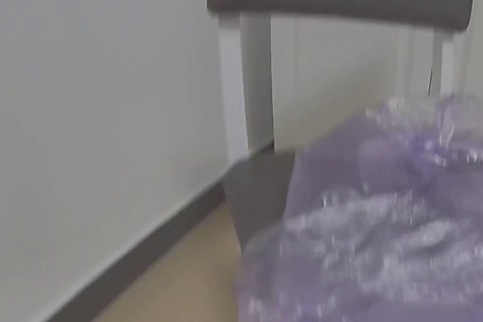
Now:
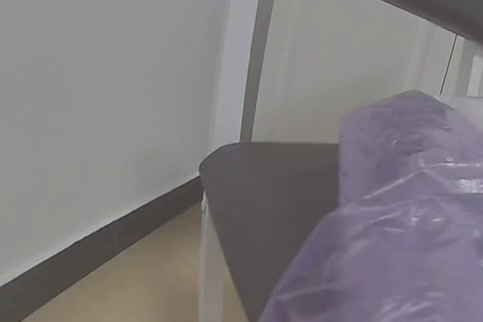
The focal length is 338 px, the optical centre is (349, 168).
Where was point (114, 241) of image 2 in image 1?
[171, 237]
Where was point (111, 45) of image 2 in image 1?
[139, 77]
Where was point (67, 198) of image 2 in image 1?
[127, 209]
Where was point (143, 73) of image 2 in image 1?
[171, 93]
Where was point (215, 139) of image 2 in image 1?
[230, 152]
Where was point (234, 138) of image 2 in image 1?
[245, 152]
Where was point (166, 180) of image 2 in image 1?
[207, 178]
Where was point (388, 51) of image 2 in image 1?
[379, 39]
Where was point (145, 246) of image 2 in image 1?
[198, 236]
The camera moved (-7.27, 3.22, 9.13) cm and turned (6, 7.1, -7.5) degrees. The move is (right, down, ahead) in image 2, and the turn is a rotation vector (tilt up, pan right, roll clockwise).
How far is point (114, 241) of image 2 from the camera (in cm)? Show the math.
Same point in image 1: (171, 237)
Lens distortion: too large to triangulate
Depth ≈ 67.3 cm
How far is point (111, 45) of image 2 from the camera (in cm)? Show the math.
Same point in image 1: (139, 77)
Lens distortion: too large to triangulate
Depth ≈ 54.7 cm
